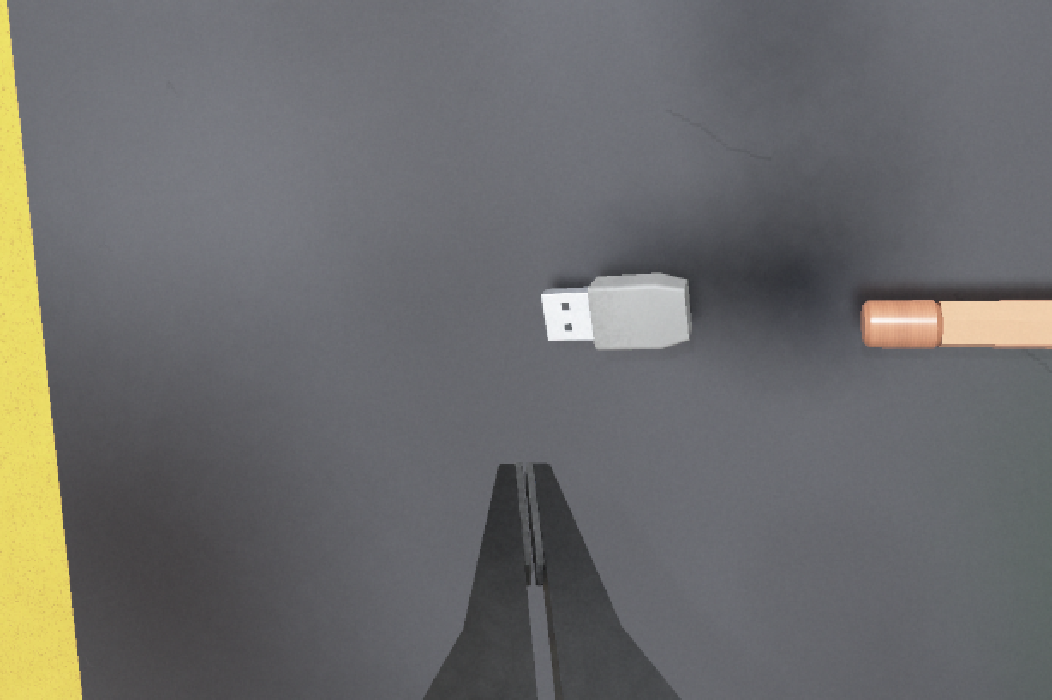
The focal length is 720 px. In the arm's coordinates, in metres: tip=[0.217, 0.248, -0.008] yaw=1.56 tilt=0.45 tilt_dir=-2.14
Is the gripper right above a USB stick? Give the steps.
USB stick: at (621, 312)
Where the gripper would land: (589, 356)
Error right in the image ≈ 0.009 m
Error up in the image ≈ 0.017 m
Image right, in the arm's axes = (cos(yaw), sin(yaw)) = (cos(1.56), sin(1.56)) = (0.011, 1.000)
Image up, in the arm's axes = (-sin(yaw), cos(yaw)) = (-1.000, 0.011)
Move = error right × image right + error up × image up = 0.009 × (0.011, 1.000) + 0.017 × (-1.000, 0.011) = (-0.017, 0.009) m
Goal = tip + move = (0.217, 0.248) + (-0.017, 0.009) = (0.200, 0.257) m
Length of the move = √((-0.017)² + 0.009²) = 0.019 m
Lined up (within 0.02 m)? 0.019 < 0.02, so yes
